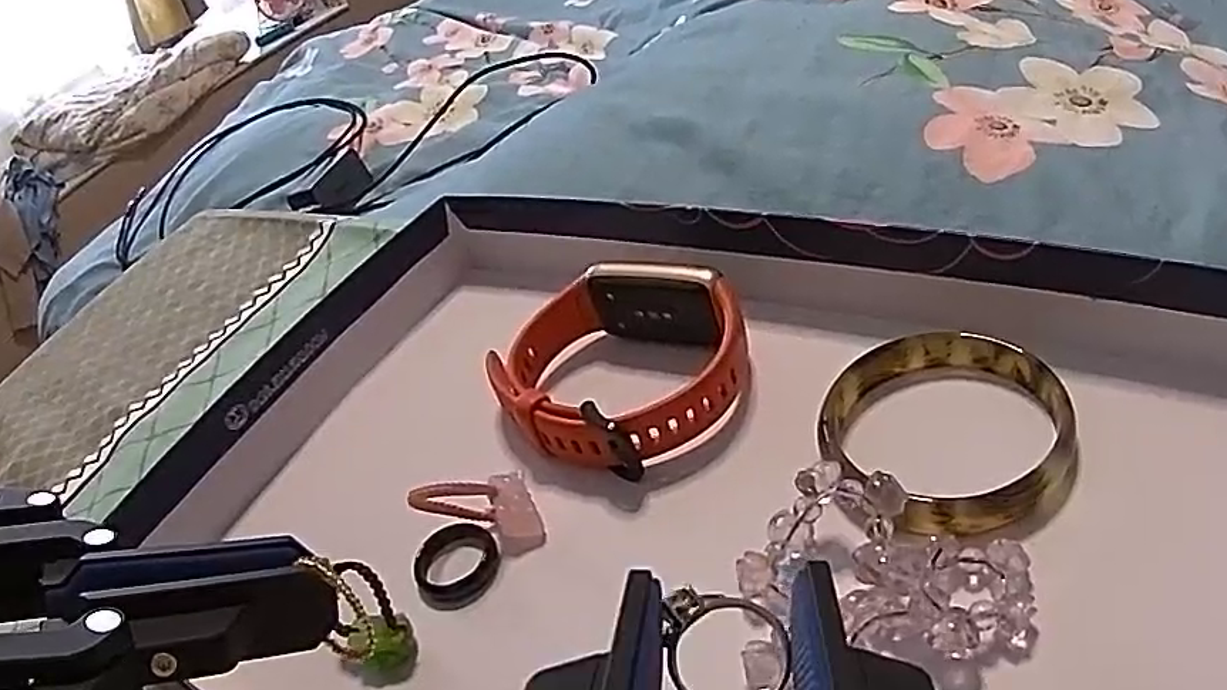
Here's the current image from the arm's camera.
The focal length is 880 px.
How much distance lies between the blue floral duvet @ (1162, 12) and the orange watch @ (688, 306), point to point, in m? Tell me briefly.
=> The blue floral duvet @ (1162, 12) and the orange watch @ (688, 306) are 0.589 m apart.
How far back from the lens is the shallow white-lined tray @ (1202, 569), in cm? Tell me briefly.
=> The shallow white-lined tray @ (1202, 569) sits 16.4 cm from the camera.
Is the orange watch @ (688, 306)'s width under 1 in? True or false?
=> false
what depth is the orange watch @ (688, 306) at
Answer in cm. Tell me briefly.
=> Measured from the camera, the orange watch @ (688, 306) is 24.1 cm away.
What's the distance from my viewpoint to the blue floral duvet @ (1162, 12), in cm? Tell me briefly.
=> In camera coordinates, the blue floral duvet @ (1162, 12) has a depth of 60.3 cm.
